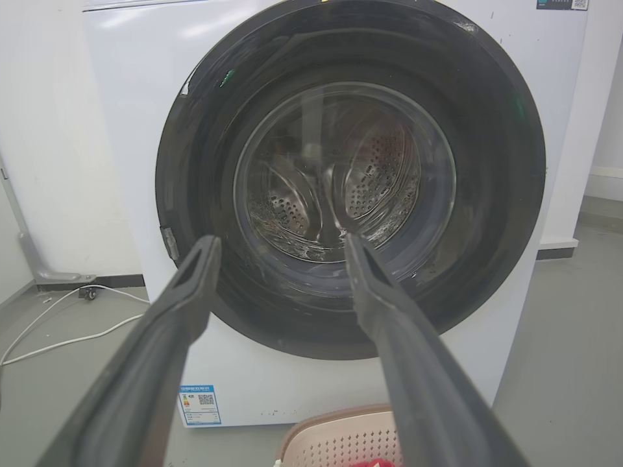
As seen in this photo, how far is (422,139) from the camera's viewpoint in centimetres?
44.9

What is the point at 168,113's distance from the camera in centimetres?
36.3

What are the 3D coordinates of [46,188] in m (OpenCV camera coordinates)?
(-0.871, -0.148, 0.965)

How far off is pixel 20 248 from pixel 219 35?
1.15 metres

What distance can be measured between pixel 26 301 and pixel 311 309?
118.3cm

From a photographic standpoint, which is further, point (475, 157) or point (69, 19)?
point (69, 19)

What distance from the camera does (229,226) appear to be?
447 mm

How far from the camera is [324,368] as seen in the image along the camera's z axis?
570 millimetres

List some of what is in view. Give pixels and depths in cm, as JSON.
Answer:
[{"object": "white washing machine", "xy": [135, 129], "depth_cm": 38.8}]

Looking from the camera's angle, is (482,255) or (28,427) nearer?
(482,255)

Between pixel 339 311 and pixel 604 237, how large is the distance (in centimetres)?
147.1

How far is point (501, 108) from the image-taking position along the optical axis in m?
0.37

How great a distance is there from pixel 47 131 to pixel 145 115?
0.80 m

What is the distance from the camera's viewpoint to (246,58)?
0.34 metres

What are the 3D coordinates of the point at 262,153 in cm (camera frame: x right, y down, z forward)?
(-6.9, -11.3, 44.0)

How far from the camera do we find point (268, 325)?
0.48m

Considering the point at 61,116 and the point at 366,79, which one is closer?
the point at 366,79

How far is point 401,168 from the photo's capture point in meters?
0.49
